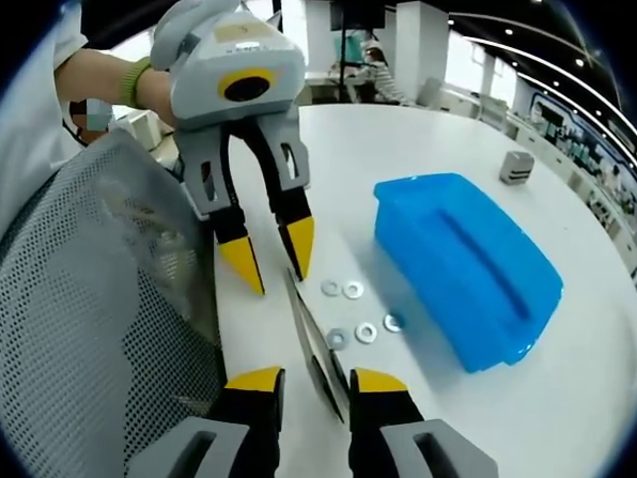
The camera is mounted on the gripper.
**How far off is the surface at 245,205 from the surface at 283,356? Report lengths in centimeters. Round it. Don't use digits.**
eighteen centimetres

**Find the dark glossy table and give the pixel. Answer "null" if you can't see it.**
null

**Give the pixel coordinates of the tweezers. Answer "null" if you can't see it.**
314,343

